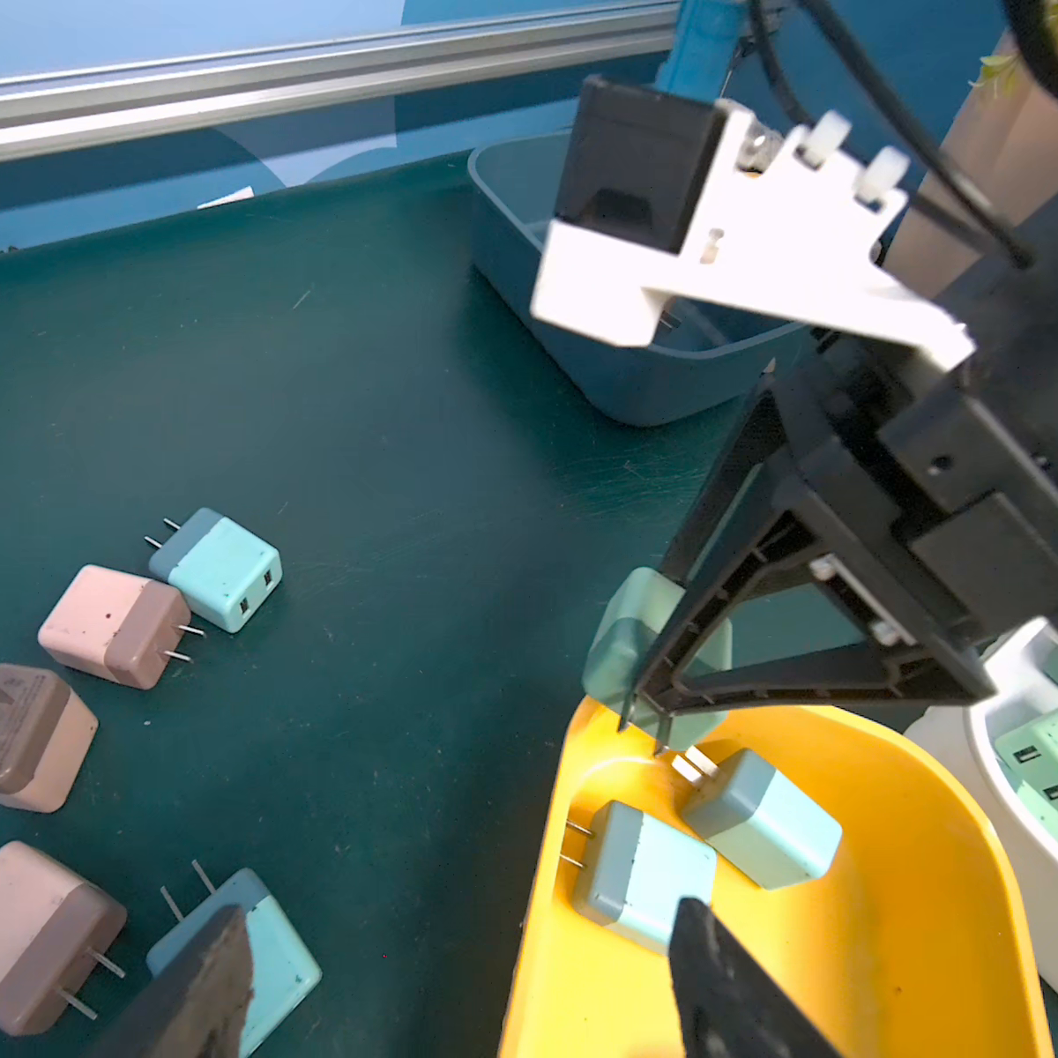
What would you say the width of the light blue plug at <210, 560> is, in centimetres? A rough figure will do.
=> ~5 cm.
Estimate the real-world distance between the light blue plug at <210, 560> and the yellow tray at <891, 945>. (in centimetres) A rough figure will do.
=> ~31 cm.
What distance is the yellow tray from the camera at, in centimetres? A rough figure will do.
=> ~23 cm.
